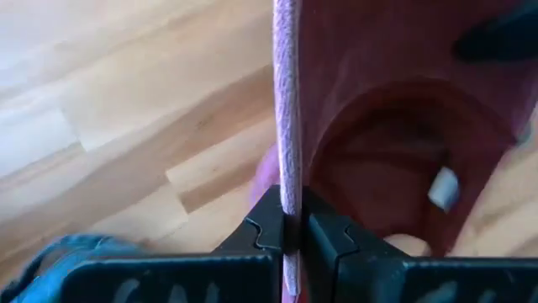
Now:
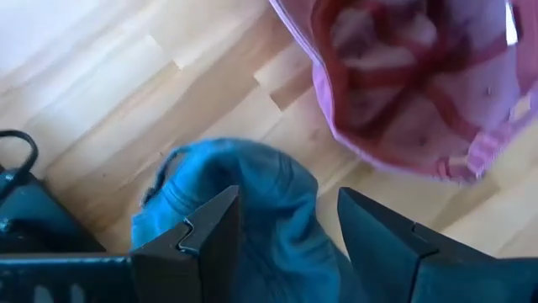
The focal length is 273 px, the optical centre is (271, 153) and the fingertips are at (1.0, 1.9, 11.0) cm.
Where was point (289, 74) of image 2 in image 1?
[203, 178]
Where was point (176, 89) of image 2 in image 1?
[76, 172]
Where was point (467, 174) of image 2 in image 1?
out of view
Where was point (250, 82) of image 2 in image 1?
[159, 180]
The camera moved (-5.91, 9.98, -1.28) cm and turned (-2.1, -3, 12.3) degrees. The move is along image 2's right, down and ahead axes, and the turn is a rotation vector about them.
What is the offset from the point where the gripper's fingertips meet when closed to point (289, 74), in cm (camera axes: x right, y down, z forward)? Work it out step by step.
In image 1: (203, 178)
Lens distortion: small
With the camera's turn undone = (203, 178) rotated by (2.1, 3, -12.3) degrees = (224, 180)
Parallax in y = 180 − 74 = 106 px
Pixels from centre = 180 − 153 = 27 px
Depth = (focal length × move down − pixels from centre × move ahead) / parallax = (273 × 9.98 − 27 × (-1.28)) / 106 = (2724.54 − (-34.56)) / 106 = 2759.1 / 106 = 26.0 cm
Right of the camera = (x − centre x) × depth / focal length = (289 − 271) × 26.0 / 273 = 1.7 cm
Down from the camera = (y − centre y) × depth / focal length = (74 − 153) × 26.0 / 273 = -7.5 cm
Offset = (right, down, depth) − fingertips = (1.7, -7.5, 26.0) − (1.0, 1.9, 11.0) = (0.7, -9.4, 15.0) cm
Would the fingertips close on that exact spot? no
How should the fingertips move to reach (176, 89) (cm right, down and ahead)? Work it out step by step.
In image 1: (76, 172)
Lens distortion: small
With the camera's turn undone = (76, 172) rotated by (2.1, 3, -12.3) degrees = (105, 200)
Parallax in y = 200 − 89 = 111 px
Pixels from centre = 200 − 153 = 47 px
Depth = (focal length × move down − pixels from centre × move ahead) / parallax = (273 × 9.98 − 47 × (-1.28)) / 111 = (2724.54 − (-60.16)) / 111 = 2784.7 / 111 = 25.1 cm
Right of the camera = (x − centre x) × depth / focal length = (176 − 271) × 25.1 / 273 = -8.7 cm
Down from the camera = (y − centre y) × depth / focal length = (89 − 153) × 25.1 / 273 = -5.9 cm
Offset = (right, down, depth) − fingertips = (-8.7, -5.9, 25.1) − (1.0, 1.9, 11.0) = (-9.7, -7.8, 14.1) cm
Would the fingertips close on that exact spot? no
